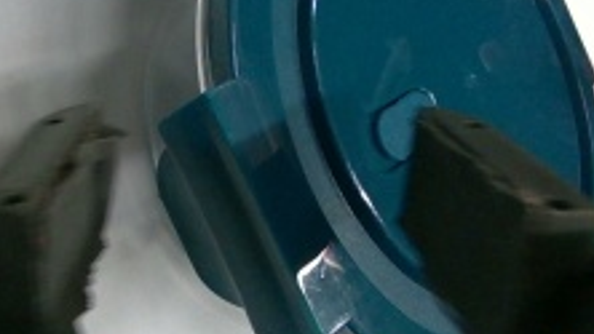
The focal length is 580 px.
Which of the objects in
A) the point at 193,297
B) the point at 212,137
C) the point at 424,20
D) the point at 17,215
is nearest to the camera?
the point at 17,215

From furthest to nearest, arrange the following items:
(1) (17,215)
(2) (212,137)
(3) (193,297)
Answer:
1. (3) (193,297)
2. (2) (212,137)
3. (1) (17,215)

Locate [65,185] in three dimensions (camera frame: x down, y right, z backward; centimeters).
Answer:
(0.3, -3.1, -7.5)

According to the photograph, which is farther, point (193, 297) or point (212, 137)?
point (193, 297)

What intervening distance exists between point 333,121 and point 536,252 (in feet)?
0.161

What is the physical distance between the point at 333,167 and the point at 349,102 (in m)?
0.015

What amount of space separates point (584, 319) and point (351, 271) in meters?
0.044

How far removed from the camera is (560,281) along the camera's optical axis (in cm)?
7.7

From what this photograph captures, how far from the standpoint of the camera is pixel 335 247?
0.112 meters

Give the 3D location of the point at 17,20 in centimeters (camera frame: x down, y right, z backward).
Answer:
(-4.0, -7.5, -14.5)

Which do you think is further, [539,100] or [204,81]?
[539,100]

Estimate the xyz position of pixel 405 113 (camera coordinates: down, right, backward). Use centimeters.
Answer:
(-1.2, 2.3, -13.0)

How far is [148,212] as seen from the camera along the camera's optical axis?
0.163 m

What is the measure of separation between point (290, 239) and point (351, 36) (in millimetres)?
47

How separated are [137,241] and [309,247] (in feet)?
0.227

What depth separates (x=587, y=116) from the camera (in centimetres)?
18.9

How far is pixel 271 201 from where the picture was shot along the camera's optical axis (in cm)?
10.4

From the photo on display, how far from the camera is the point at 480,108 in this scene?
14.6 cm

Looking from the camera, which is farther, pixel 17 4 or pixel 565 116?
pixel 565 116

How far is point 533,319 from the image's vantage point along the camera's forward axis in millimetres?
80

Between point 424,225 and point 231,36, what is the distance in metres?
0.047

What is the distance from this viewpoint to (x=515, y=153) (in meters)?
0.089

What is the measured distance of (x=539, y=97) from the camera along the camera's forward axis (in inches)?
6.88
